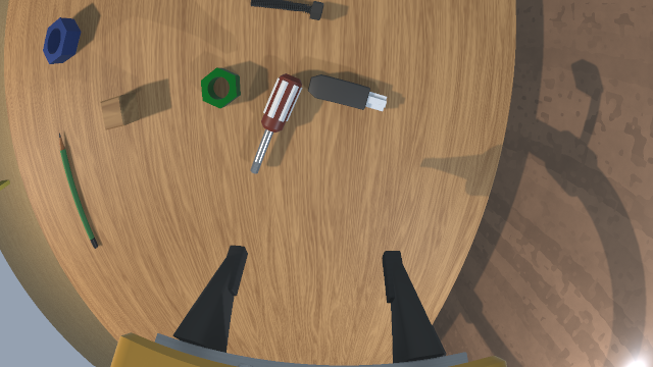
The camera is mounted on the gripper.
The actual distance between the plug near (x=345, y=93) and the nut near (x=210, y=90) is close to 4 inches.
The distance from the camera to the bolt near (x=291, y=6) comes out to 5 inches.
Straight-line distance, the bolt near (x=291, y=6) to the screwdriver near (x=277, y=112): 3 inches.
